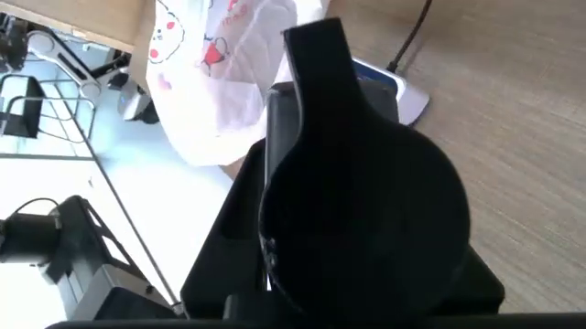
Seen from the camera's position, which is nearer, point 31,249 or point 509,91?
point 509,91

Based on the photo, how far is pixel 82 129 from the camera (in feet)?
9.63

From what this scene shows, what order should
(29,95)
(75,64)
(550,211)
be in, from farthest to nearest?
(29,95)
(75,64)
(550,211)

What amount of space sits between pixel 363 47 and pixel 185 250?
1806mm

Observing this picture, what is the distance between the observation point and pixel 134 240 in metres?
2.21

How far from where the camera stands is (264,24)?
0.42 metres

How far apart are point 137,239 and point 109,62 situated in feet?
4.03

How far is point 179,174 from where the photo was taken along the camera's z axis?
6.276 feet

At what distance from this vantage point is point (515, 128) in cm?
23.7

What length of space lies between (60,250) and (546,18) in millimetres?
711

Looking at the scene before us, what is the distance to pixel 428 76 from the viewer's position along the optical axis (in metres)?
0.28

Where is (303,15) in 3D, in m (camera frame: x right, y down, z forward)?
(0.013, -0.169, 0.342)

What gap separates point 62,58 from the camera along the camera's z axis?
5.244ft

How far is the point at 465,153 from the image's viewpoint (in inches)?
10.16

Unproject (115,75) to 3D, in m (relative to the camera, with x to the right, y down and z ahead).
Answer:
(-1.124, -0.562, 1.901)

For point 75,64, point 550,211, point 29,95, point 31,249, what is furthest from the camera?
point 29,95

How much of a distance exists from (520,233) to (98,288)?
1.751 feet

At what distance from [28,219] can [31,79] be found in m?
2.91

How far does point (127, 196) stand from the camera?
7.583 feet

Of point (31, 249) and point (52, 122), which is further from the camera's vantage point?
point (52, 122)

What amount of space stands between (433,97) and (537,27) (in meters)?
0.09

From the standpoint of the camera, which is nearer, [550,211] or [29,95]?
[550,211]

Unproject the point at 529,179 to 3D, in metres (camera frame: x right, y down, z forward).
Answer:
(0.183, 0.013, 0.230)
